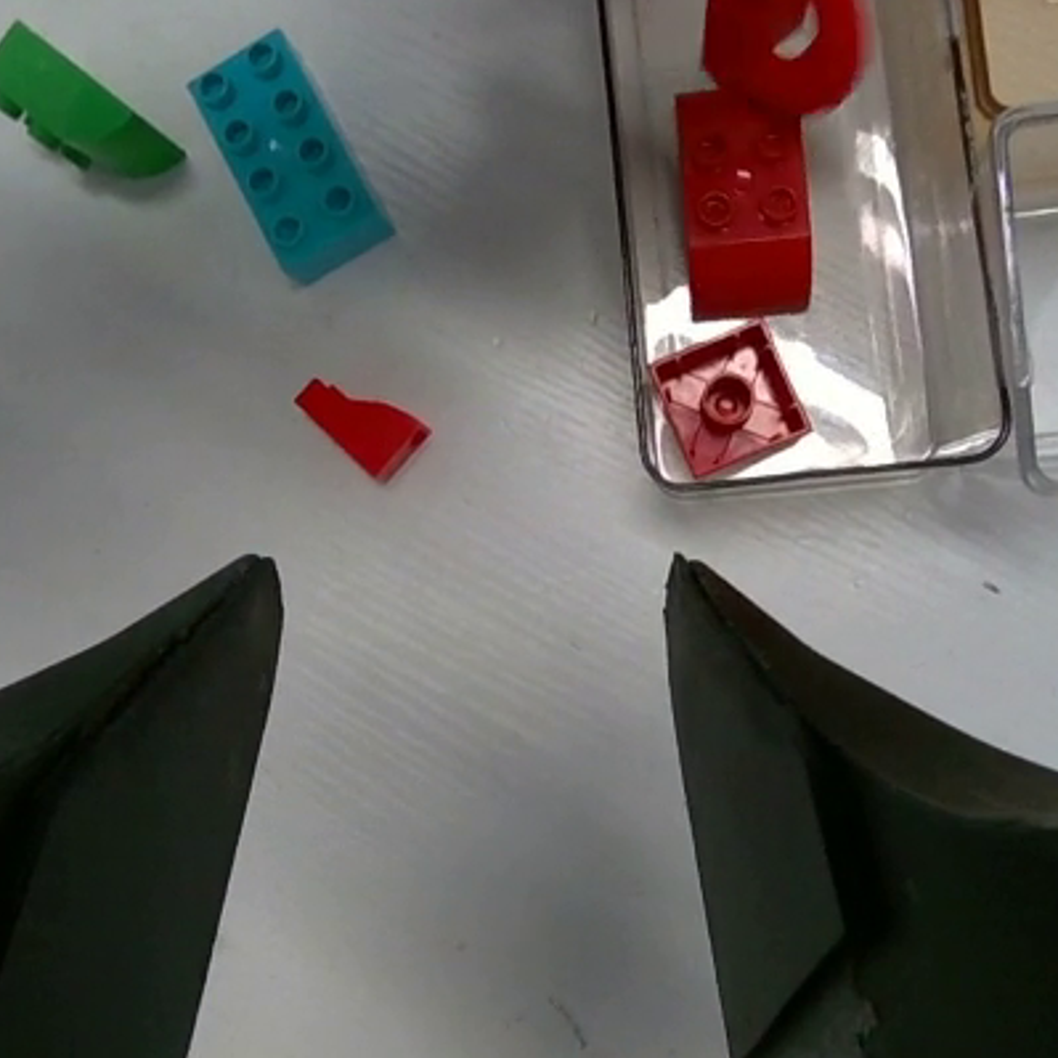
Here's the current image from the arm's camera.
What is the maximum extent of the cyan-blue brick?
6.6cm
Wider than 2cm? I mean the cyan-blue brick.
Yes
